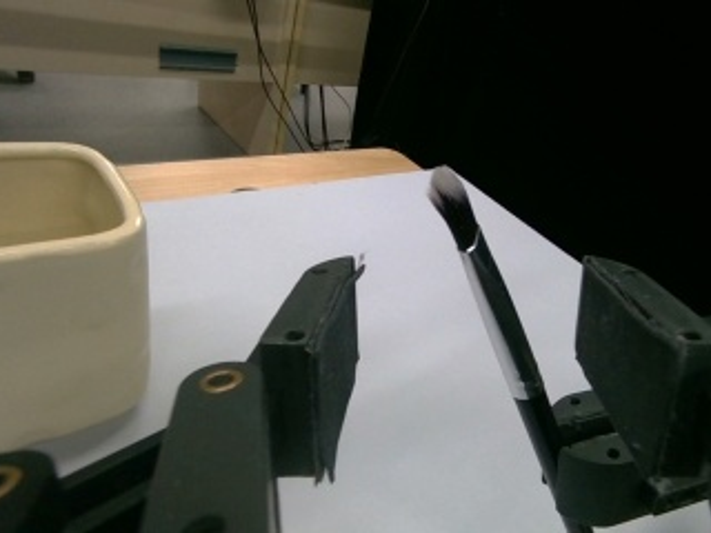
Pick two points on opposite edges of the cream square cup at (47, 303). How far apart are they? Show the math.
Physical size ≈ 12.6 cm
Opposite edges: (47, 143), (47, 438)
Size in pixels = 438 - 143 = 295 px
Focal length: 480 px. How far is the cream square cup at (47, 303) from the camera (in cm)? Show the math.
Depth = focal length · physical size / size in pixels = 480 · 12.6 / 295 = 20.5 cm
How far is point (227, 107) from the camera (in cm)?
182.6
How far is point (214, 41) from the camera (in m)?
1.349
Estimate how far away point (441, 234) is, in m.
0.472
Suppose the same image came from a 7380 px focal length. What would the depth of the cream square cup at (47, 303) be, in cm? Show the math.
Depth = focal length · physical size / size in pixels = 7380 · 12.6 / 295 = 315.2 cm
